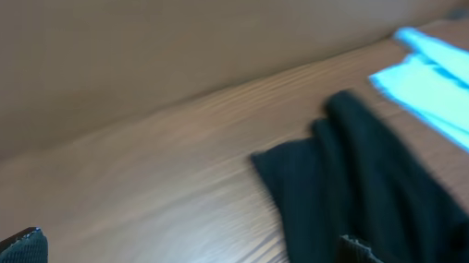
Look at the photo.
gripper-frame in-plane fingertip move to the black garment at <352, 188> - 23.4 cm right / 18.5 cm down
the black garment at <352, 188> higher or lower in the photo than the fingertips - higher
